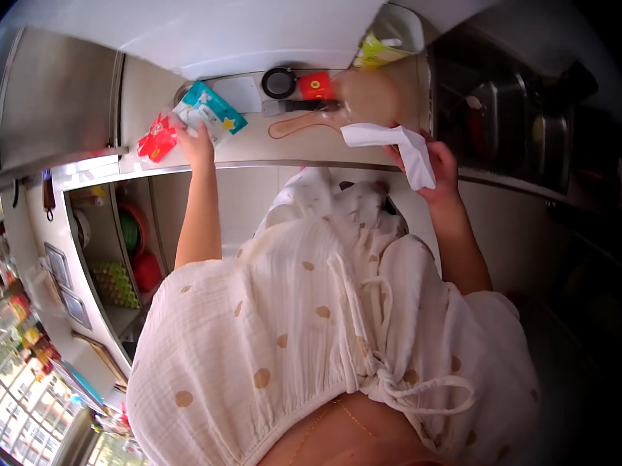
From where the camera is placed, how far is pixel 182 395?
4.89 inches

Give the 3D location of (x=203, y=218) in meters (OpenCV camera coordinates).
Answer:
(-0.171, -0.025, 0.354)

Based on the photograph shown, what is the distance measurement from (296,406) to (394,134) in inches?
12.08

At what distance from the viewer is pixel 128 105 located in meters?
0.403

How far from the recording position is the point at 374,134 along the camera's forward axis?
295mm

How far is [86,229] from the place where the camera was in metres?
0.764

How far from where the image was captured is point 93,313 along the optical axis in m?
0.653

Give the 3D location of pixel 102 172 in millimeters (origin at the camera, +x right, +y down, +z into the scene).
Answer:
(-924, -284, 733)

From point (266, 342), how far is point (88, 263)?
4.227 feet

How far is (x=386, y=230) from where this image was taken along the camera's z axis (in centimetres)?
41.1

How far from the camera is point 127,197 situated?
97.8 cm

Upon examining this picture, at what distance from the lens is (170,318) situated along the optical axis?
0.185m

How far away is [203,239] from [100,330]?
2.920ft

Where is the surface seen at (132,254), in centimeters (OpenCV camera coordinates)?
(-96.3, 11.3, 102.1)

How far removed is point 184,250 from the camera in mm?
338

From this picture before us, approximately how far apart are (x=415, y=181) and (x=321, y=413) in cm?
29.6

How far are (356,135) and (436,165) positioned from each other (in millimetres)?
123
